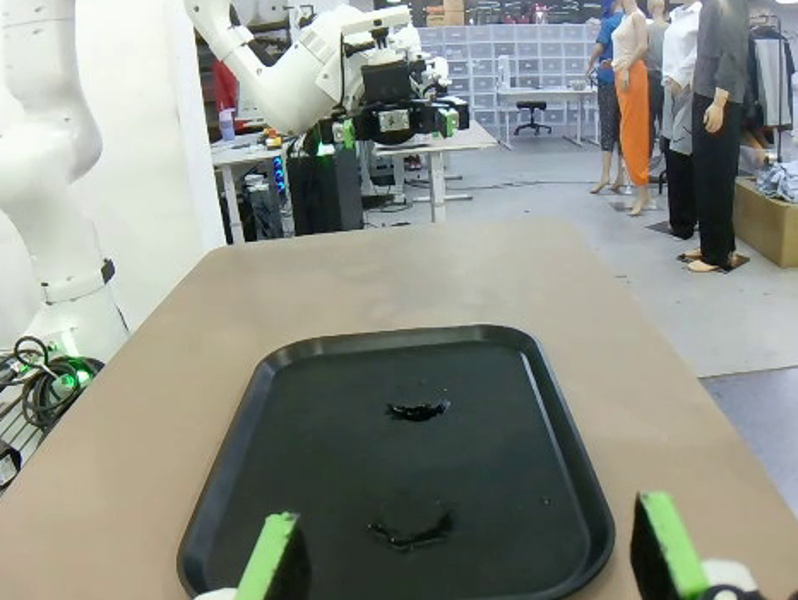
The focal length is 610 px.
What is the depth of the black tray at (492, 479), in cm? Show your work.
Real span ~ 26.6 cm
Opposite edges: (205, 488), (588, 460)
Span in the image = sqrt((588 - 205)**2 + (488 - 460)**2) = 384 px
Distance = focal length * real span / span in the image = 610 * 26.6 / 384 = 42.3 cm
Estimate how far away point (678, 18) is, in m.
3.110
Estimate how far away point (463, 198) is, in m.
4.528
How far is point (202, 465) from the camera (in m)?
0.449
